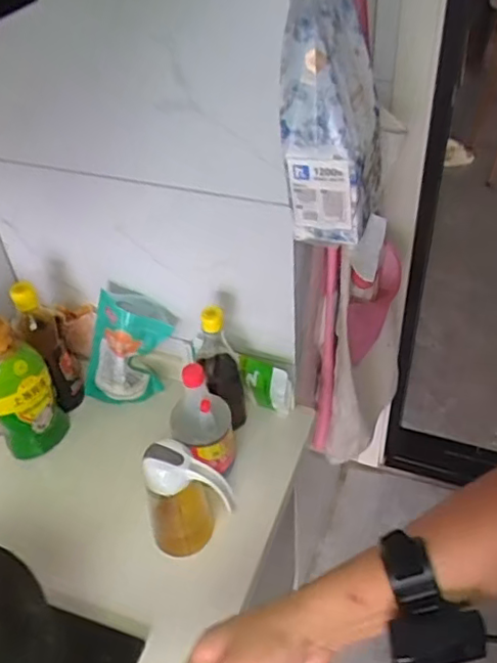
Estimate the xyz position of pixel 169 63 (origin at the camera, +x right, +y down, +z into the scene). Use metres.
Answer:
(-0.097, -0.328, 0.745)

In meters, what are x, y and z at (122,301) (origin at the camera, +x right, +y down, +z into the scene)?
(-0.210, -0.051, 1.037)

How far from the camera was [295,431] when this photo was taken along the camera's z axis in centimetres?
102.8

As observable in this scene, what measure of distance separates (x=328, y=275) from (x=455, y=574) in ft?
2.150

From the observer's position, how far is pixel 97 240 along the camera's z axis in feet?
3.334

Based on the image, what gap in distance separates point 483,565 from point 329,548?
143.1 centimetres

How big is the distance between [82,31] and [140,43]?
0.114m

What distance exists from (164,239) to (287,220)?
0.227m

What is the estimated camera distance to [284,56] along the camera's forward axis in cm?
67.1

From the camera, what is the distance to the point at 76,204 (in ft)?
3.180

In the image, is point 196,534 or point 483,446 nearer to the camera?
point 196,534

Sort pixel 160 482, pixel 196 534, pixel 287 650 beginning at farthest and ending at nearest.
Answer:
pixel 196 534, pixel 160 482, pixel 287 650

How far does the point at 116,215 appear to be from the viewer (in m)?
0.952

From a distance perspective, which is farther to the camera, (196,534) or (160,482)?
(196,534)

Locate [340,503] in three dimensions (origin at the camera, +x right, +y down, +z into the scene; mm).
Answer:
(280, 524, 1894)

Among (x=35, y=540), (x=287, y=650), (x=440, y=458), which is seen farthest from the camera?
(x=440, y=458)

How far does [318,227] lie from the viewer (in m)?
0.769

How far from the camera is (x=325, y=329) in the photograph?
1145mm

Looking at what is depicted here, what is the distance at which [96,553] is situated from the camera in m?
0.969

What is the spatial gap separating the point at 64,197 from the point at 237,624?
706 mm

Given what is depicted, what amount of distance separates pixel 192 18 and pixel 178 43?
48 mm

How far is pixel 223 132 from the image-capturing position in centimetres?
76.1

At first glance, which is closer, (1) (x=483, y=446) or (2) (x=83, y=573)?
(2) (x=83, y=573)
